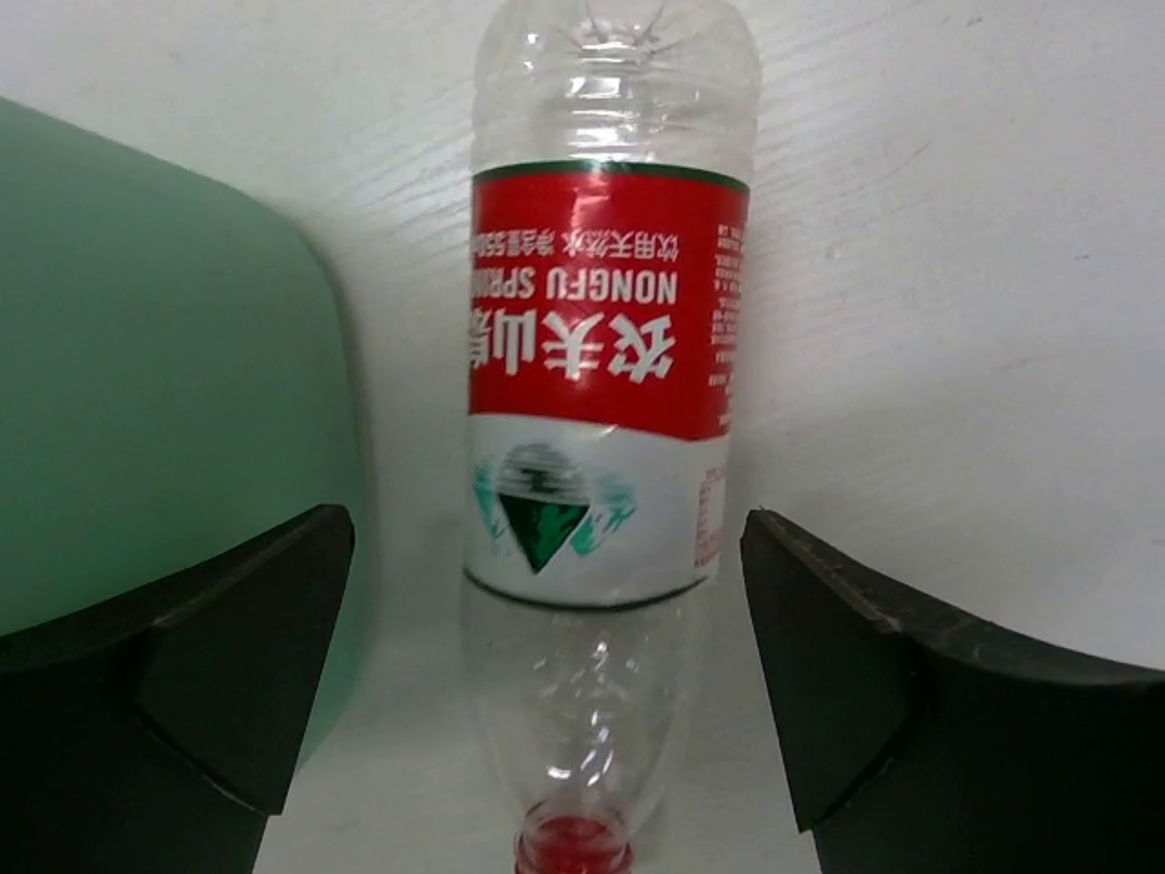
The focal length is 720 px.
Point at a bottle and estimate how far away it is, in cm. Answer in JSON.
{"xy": [616, 104], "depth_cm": 13.3}
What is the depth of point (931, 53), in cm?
17.0
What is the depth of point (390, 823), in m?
0.232
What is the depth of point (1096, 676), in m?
0.061
